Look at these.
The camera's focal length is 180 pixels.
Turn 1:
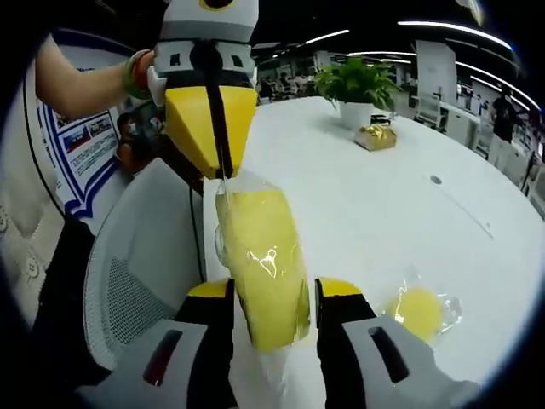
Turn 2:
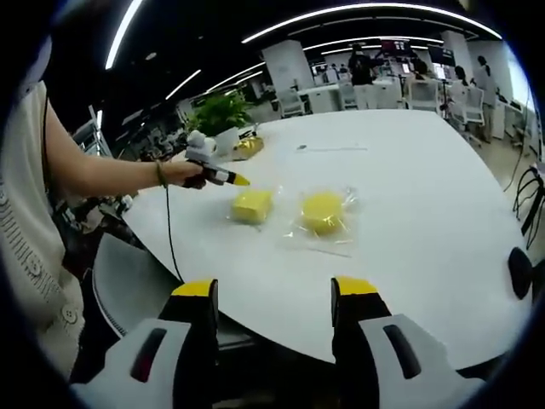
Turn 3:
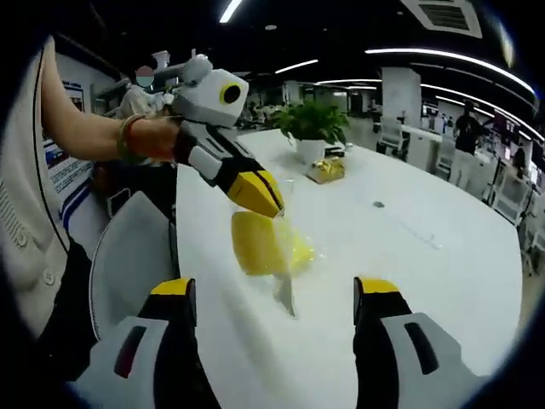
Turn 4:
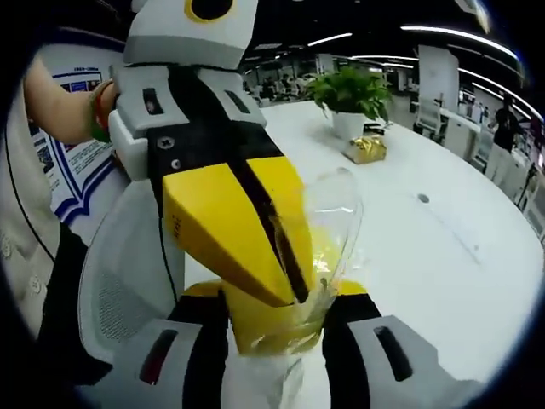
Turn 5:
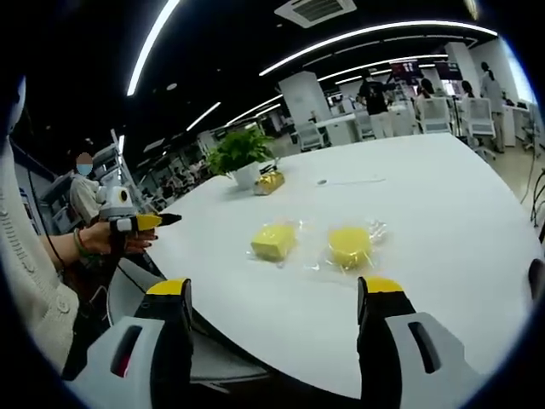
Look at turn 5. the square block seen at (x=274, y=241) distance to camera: 0.39 meters.
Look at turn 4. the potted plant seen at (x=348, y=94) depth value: 0.55 meters.
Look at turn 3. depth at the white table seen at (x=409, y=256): 0.33 meters.
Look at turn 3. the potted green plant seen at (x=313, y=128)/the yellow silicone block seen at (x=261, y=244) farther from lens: The potted green plant.
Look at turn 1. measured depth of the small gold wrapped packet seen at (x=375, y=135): 0.50 meters.
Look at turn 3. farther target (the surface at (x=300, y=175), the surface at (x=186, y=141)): The surface at (x=300, y=175).
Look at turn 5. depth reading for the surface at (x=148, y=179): 4.81 meters.
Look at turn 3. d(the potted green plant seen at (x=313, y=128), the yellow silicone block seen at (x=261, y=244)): 0.72 meters.
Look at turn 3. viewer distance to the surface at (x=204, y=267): 0.37 meters.
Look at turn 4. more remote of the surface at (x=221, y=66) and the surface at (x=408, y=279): The surface at (x=408, y=279).
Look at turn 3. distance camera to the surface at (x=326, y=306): 0.27 meters.
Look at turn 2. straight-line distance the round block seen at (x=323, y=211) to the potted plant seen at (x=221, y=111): 0.76 meters.
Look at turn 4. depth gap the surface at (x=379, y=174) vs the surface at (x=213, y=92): 0.41 meters.
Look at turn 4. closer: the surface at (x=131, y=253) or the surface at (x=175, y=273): The surface at (x=131, y=253).
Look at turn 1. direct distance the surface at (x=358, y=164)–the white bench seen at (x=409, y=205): 0.20 meters.
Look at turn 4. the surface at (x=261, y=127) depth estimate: 0.08 meters.
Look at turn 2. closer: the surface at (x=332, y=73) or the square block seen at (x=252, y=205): The square block seen at (x=252, y=205).
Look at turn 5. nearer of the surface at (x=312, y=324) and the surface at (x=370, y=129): The surface at (x=312, y=324).
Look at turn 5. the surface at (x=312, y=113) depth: 4.77 meters.
